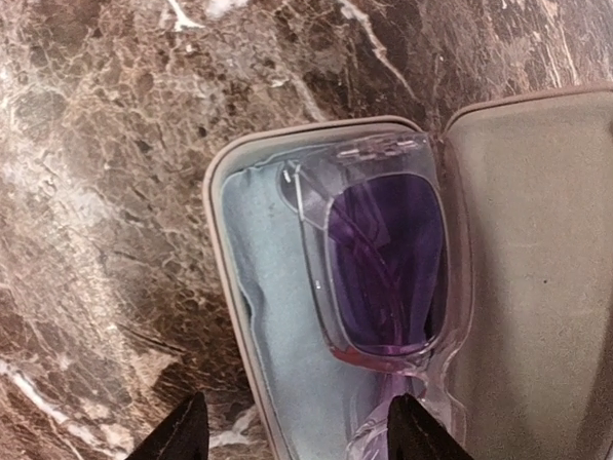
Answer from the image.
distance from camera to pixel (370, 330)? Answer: 0.093 metres
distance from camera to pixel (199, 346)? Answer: 0.102 metres
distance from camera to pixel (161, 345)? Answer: 0.099 metres
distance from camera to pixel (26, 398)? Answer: 0.085 metres
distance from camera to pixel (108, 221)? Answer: 0.089 metres
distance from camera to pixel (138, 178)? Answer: 0.091 metres
